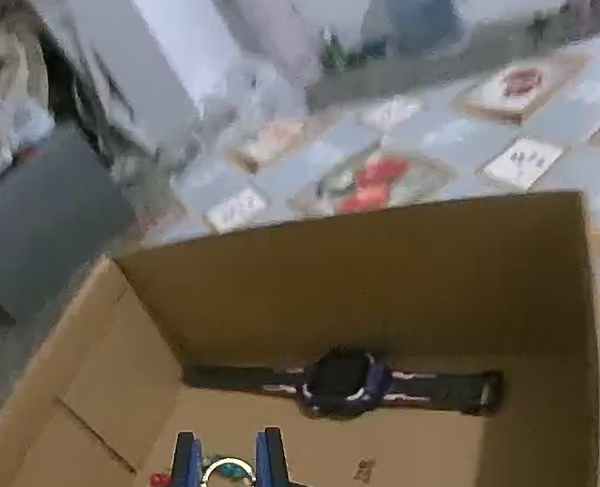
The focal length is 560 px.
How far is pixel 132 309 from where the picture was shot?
34.3 cm

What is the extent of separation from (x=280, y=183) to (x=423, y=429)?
0.346 meters

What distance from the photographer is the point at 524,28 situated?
6.182 ft

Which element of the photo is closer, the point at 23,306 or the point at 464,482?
the point at 464,482

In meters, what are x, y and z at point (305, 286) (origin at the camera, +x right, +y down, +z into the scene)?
(0.003, 0.023, 0.293)

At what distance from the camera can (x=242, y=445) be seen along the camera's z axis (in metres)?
0.310

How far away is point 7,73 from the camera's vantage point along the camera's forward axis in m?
1.749

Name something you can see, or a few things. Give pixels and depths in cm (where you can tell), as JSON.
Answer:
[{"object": "box", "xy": [540, 265], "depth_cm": 23.4}, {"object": "watch", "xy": [345, 387], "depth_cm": 29.3}, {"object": "small gold ring", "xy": [229, 482]}]

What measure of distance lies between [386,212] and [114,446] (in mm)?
225

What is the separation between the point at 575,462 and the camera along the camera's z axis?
0.711ft

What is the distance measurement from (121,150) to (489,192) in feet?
6.363

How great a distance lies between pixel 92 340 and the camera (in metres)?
0.320

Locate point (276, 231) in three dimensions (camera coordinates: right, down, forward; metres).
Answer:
(-0.012, -0.006, 0.273)

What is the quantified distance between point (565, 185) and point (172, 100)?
1778 mm

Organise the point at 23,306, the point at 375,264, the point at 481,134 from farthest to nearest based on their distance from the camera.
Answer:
the point at 23,306 > the point at 481,134 > the point at 375,264

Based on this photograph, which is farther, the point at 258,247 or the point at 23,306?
the point at 23,306

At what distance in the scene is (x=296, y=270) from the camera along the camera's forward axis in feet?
0.942

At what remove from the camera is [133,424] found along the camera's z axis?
334mm
